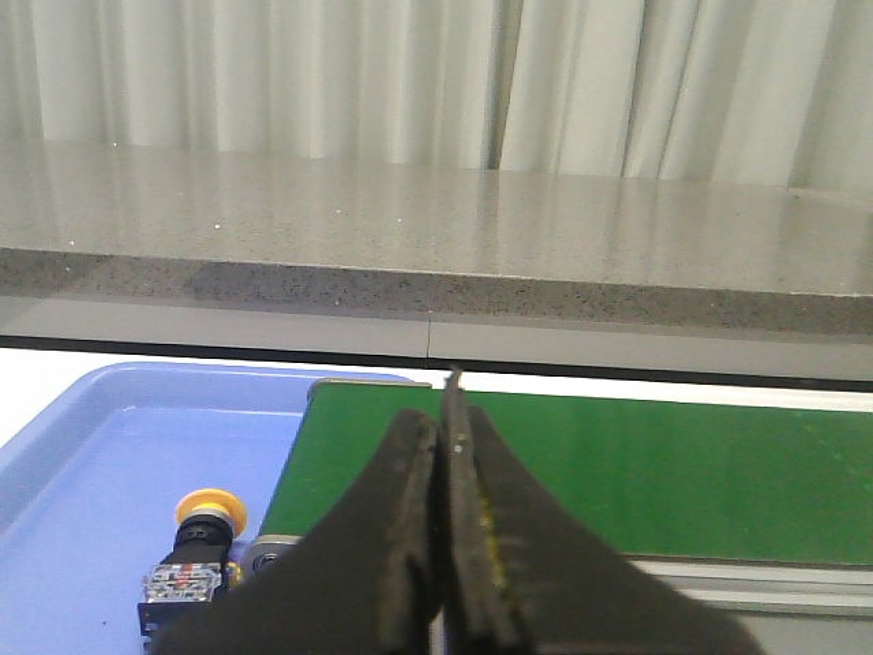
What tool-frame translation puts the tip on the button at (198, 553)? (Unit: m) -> 0.118 m to the left, 0.167 m down, 0.180 m forward
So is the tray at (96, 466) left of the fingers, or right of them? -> left
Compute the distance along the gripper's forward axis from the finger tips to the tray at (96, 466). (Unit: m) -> 0.288 m
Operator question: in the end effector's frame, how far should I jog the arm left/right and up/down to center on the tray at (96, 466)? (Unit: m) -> 0.221 m to the left, 0.188 m down
